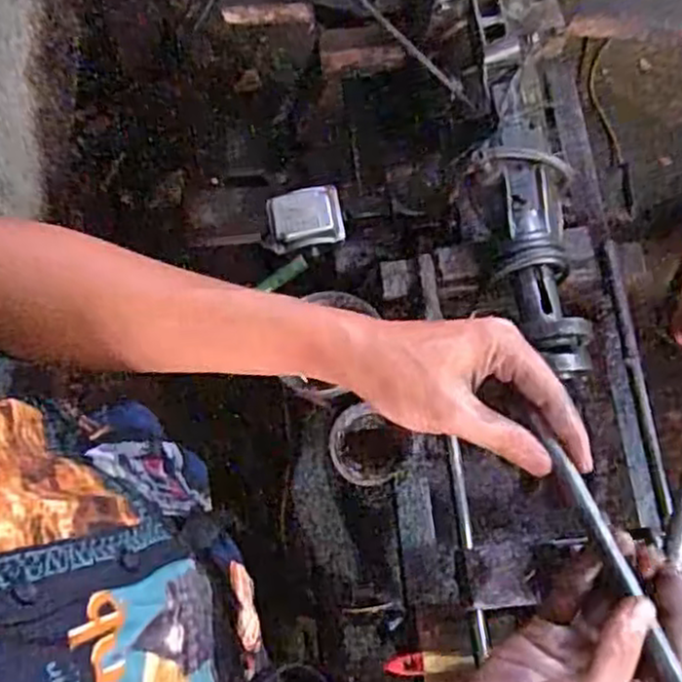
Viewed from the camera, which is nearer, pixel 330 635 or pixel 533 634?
pixel 533 634

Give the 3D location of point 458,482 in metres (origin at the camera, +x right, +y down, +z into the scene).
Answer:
(0.120, 0.145, 0.745)

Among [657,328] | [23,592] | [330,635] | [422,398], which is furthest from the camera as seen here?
[657,328]

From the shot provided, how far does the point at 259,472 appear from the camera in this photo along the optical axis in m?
0.805

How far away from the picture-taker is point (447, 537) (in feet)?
2.526

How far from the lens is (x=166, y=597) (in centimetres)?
37.5

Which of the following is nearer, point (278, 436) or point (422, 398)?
point (422, 398)

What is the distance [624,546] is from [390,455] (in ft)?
1.405

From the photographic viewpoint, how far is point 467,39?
2.554 ft

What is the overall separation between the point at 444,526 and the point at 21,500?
0.549 metres

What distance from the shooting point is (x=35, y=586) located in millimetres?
289

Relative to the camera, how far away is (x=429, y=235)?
33.14 inches

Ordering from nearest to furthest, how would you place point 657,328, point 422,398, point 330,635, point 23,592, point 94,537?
point 23,592
point 94,537
point 422,398
point 330,635
point 657,328

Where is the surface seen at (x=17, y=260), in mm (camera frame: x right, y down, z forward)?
(-169, -42, 380)

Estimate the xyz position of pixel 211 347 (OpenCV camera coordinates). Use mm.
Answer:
(-72, 4, 403)

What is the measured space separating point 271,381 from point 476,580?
29.5cm

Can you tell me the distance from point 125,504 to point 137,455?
0.165m

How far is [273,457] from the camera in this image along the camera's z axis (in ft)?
2.639

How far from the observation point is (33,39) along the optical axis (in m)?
1.384

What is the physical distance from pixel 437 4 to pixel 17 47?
892 millimetres

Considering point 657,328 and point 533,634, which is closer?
point 533,634

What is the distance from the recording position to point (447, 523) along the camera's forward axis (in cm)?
77.4

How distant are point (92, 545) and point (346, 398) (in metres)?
0.473
